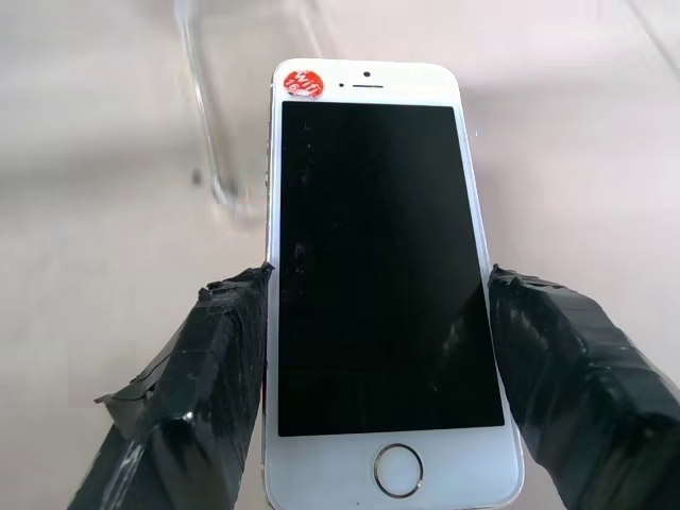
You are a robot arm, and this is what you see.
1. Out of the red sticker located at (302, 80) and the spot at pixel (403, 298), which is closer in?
The spot at pixel (403, 298).
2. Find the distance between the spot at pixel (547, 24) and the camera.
19.0 centimetres.
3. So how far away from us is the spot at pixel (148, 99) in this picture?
17.0 centimetres.
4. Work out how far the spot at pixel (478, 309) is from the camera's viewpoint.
9.9 centimetres.
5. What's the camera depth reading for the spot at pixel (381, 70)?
12.9 centimetres.
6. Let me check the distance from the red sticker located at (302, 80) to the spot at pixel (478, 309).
8.3 centimetres.
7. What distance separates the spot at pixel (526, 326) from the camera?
8.0 centimetres.
